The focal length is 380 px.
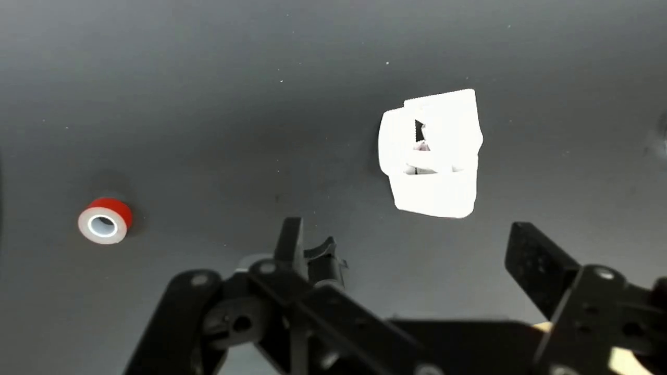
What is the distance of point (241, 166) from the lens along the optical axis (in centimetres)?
46.8

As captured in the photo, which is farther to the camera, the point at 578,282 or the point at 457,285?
the point at 457,285

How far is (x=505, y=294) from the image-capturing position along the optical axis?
64.6cm

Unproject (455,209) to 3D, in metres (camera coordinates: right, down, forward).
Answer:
(0.145, 0.024, 0.461)

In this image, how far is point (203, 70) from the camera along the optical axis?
412 mm

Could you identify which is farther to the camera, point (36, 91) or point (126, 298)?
point (126, 298)

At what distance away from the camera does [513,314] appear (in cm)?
67.2

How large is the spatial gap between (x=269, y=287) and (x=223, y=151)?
1.236 ft

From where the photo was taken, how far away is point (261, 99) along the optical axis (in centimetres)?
43.5

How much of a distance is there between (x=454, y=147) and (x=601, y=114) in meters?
0.216

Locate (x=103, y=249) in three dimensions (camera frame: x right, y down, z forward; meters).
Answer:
(-0.299, 0.078, 0.495)

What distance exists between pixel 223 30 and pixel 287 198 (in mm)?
210

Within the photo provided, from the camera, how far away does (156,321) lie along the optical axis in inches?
3.58

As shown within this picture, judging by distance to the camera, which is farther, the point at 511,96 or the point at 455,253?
the point at 455,253

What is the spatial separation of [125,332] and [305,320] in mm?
590

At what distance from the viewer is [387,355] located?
72 mm

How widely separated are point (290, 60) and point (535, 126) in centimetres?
33.0

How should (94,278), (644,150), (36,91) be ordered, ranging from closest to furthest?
(36,91)
(94,278)
(644,150)

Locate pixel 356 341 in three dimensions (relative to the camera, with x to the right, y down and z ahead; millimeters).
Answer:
(4, 31, 79)

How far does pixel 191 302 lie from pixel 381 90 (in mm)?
392

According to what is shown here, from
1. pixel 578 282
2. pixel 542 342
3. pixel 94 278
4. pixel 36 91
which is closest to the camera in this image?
pixel 542 342

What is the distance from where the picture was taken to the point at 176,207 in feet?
1.579

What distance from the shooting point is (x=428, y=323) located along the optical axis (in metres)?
0.093
